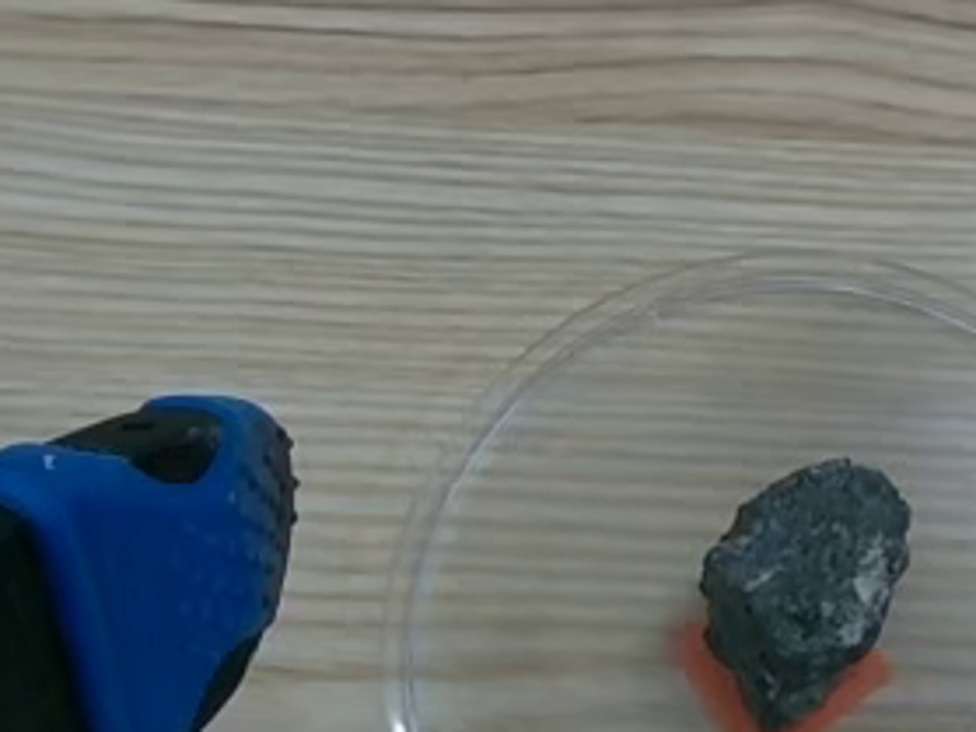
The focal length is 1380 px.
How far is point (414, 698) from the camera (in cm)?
16.9
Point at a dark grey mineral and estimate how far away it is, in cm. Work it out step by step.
Position in the image: (802, 576)
Edges: (728, 663), (895, 483)
Apparent span = √((895 − 728)² + (663 − 483)²) = 246 px
Real span ≈ 2.7 cm
Depth = focal length × real span / apparent span = 1380 × 2.7 / 246 = 15.1 cm
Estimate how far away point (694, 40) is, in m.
0.19
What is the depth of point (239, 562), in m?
0.10
